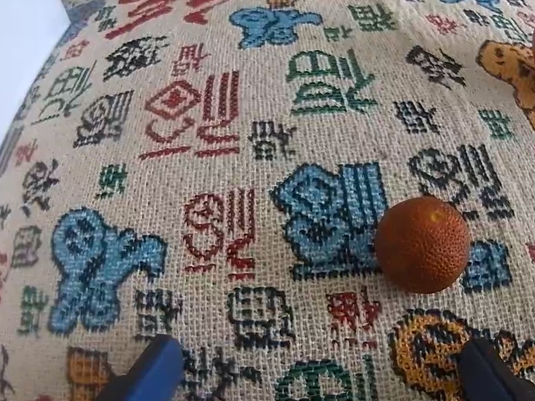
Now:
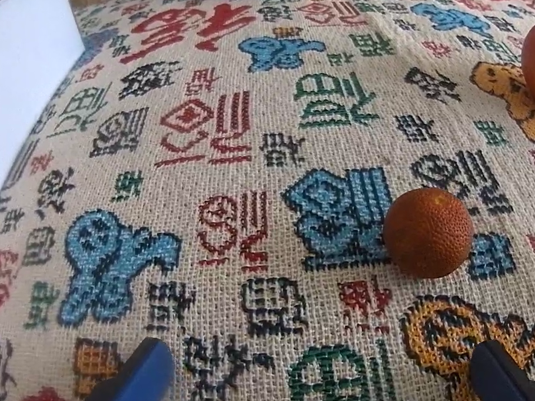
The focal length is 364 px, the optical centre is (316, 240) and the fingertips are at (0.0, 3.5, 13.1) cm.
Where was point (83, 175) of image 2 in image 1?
[67, 168]
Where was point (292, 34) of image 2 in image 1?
[287, 4]
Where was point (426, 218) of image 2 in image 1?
[420, 238]
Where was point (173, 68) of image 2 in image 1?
[160, 44]
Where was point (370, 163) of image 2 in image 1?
[365, 158]
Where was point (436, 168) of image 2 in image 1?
[435, 164]
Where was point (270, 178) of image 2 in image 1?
[258, 174]
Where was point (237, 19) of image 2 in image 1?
out of view
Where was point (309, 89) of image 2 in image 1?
[303, 68]
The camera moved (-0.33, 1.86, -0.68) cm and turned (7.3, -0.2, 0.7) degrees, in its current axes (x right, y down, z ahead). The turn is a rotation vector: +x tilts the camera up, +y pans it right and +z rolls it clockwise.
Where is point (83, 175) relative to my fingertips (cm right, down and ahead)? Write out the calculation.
In image 1: (67, 168)
Lens distortion: large, but it mostly cancels out here
With the camera's turn undone = (67, 168) rotated by (-7.3, 0.2, -0.7) degrees = (72, 218)
Shift in y = 218 - 175 = 43 px
Pixels from centre = 218 - 240 = -22 px
Depth = (focal length · move down - pixels from centre · move ahead) / shift = (364 · 1.86 - (-22) · (-0.68)) / 43 = (677.04 - 14.96) / 43 = 662.08 / 43 = 15.4 cm
Right of the camera ≈ -11.8 cm
Down from the camera ≈ -3.3 cm
Offset = (right, down, depth) - fingertips = (-11.8, -3.3, 15.4) - (0.0, 3.5, 13.1) = (-11.8, -6.8, 2.3) cm
If I closed now, would that point be between the fingertips? no
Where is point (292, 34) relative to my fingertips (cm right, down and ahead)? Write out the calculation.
In image 1: (287, 4)
Lens distortion: too large to triangulate
Estimated depth ≈ 23.9 cm
Right of the camera ≈ -1.8 cm
Down from the camera ≈ -15.3 cm
Offset = (right, down, depth) - fingertips = (-1.8, -15.3, 23.9) - (0.0, 3.5, 13.1) = (-1.8, -18.8, 10.8) cm
If I closed now, would that point be between the fingertips? no
